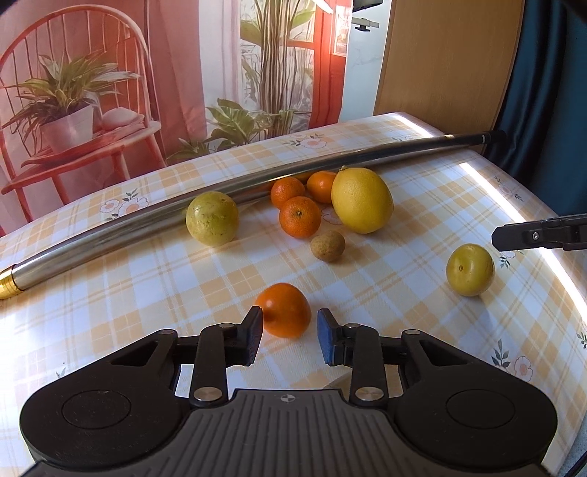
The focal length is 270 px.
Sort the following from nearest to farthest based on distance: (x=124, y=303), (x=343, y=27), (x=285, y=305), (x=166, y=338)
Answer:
(x=166, y=338)
(x=285, y=305)
(x=124, y=303)
(x=343, y=27)

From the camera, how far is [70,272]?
21.0 centimetres

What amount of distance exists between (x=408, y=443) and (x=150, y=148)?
69.6 cm

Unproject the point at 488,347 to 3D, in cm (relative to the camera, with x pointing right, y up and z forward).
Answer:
(17.3, -8.6, 17.8)

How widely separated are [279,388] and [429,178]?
13.03 inches

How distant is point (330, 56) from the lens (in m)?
0.582

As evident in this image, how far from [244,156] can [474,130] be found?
570mm

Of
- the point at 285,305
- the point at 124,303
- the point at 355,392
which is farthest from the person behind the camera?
the point at 124,303

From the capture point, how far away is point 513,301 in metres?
0.206

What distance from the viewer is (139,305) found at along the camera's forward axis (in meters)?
0.197

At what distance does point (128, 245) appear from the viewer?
23.5 centimetres

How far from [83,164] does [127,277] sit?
1.635 feet

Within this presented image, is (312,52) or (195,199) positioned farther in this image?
(312,52)

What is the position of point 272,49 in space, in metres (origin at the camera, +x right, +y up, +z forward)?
(-0.036, 0.463, 0.520)

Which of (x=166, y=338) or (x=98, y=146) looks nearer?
(x=166, y=338)

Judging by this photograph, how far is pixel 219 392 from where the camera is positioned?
0.204 ft

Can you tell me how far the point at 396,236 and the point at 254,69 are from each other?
1.748 feet

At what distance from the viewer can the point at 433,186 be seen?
326 millimetres

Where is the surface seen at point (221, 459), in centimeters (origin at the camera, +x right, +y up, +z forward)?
(-1.3, -4.1, 4.0)

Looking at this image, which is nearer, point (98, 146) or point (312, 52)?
point (98, 146)

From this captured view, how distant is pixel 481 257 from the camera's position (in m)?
0.189

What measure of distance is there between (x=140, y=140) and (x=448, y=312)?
0.669m

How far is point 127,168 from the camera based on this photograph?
0.569 metres
